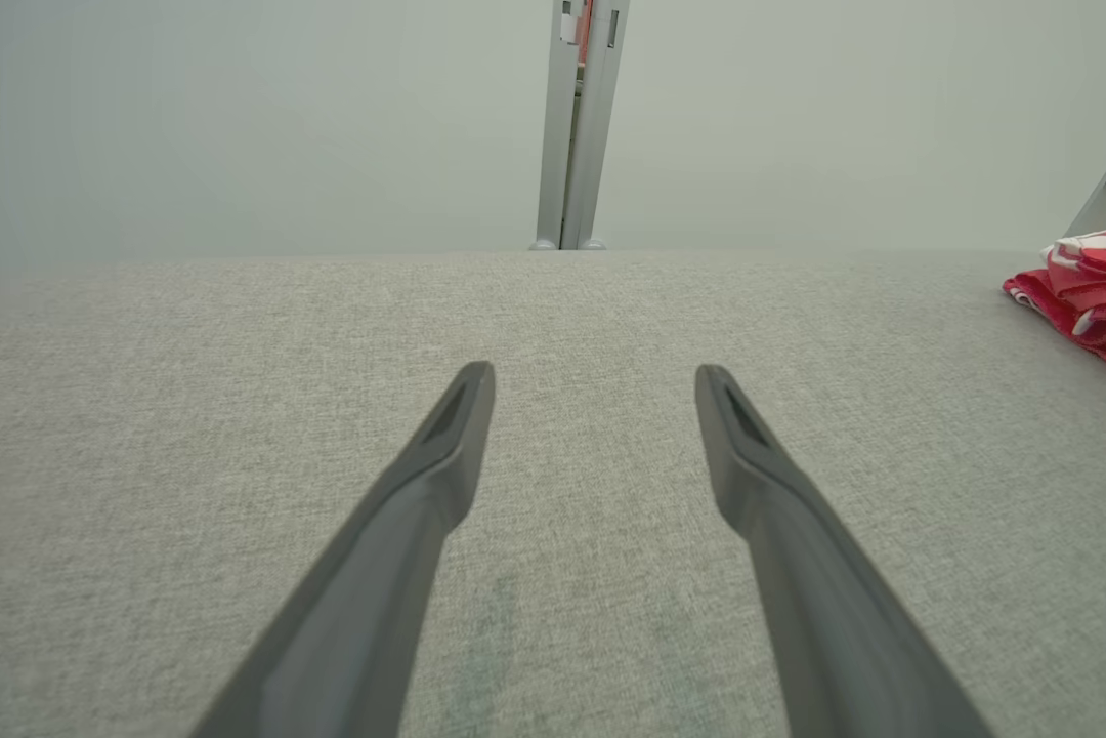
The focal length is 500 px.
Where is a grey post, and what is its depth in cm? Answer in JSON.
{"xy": [588, 124], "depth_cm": 58.6}
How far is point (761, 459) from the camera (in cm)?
8.1
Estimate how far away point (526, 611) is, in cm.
13.9
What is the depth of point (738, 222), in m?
0.716
